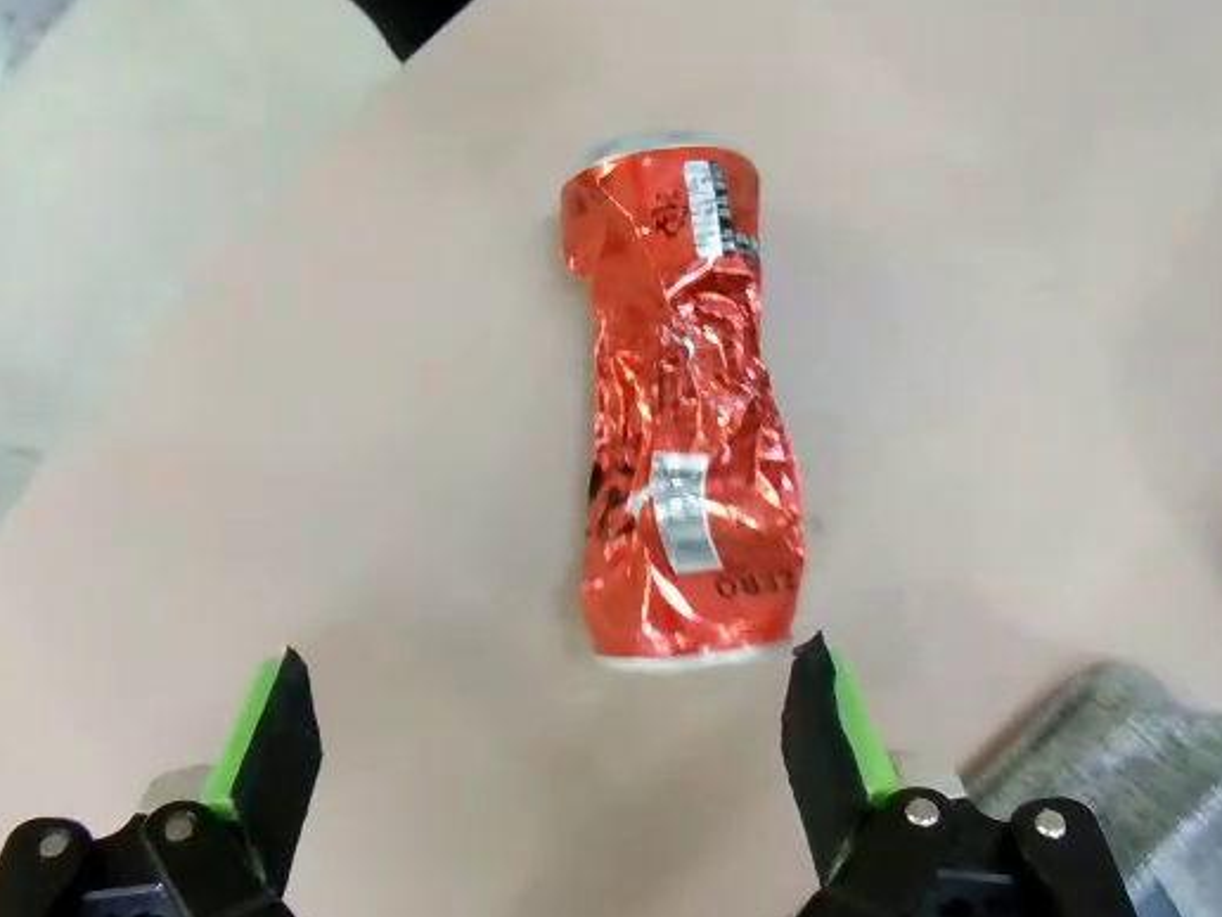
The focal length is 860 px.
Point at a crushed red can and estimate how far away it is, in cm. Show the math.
Pixel: (685, 413)
Endpoints: (670, 148), (697, 657)
Size in the image = √((697 − 670)² + (657 − 148)²) = 510 px
True size ≈ 11.6 cm
Depth = focal length × true size / size in the image = 860 × 11.6 / 510 = 19.6 cm
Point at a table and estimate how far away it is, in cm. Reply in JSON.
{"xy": [280, 553], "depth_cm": 25.3}
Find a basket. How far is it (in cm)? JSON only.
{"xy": [1126, 738], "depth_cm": 16.8}
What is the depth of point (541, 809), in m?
0.238
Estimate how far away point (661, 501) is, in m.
0.194
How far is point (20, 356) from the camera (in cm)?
130.9
